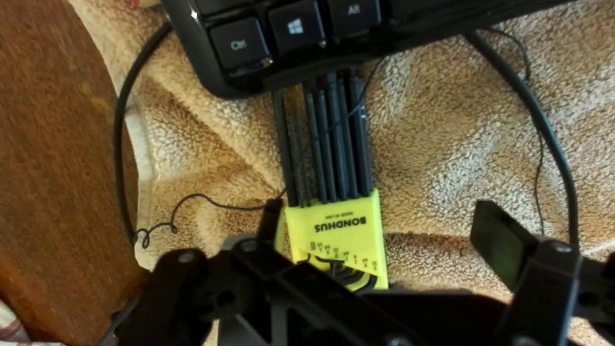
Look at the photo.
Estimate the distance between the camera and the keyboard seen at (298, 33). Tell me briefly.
The depth is 0.142 m.

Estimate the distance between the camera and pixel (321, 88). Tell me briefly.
The depth is 0.160 m.

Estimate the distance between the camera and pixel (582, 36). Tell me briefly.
The depth is 0.174 m.

